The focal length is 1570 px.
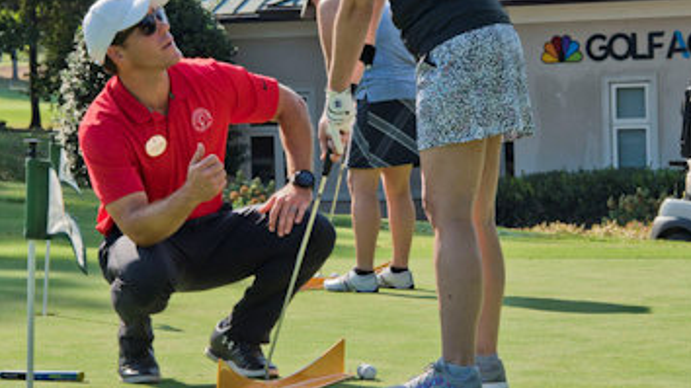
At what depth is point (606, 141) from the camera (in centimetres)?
2406

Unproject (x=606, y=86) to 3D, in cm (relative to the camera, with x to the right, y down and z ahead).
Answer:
(402, -166, 2404)

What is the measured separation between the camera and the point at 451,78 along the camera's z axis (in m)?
5.13

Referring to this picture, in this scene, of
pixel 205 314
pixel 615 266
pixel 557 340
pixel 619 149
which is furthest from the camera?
pixel 619 149

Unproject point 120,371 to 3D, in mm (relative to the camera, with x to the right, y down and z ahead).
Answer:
(-803, 636, 5747)

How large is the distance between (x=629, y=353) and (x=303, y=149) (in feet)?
5.02

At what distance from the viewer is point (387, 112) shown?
856 centimetres

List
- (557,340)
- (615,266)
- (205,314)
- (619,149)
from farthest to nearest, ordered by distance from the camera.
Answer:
(619,149), (615,266), (205,314), (557,340)

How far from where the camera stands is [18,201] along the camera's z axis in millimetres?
19311

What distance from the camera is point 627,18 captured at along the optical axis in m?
23.7

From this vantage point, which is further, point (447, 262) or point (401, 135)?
point (401, 135)

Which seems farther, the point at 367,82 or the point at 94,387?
the point at 367,82

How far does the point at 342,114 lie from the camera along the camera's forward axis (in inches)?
212

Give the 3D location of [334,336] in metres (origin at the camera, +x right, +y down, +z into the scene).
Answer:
(-0.05, 0.63, 6.99)

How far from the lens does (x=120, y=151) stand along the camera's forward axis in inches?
219

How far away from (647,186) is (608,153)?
253 cm

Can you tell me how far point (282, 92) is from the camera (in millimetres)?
6177

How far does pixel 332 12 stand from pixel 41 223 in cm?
451

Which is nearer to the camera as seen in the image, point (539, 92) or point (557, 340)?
point (557, 340)

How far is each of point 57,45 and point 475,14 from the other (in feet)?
146

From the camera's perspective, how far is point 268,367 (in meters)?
5.64

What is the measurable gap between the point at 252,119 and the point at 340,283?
298 centimetres

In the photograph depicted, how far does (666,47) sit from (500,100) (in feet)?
62.1
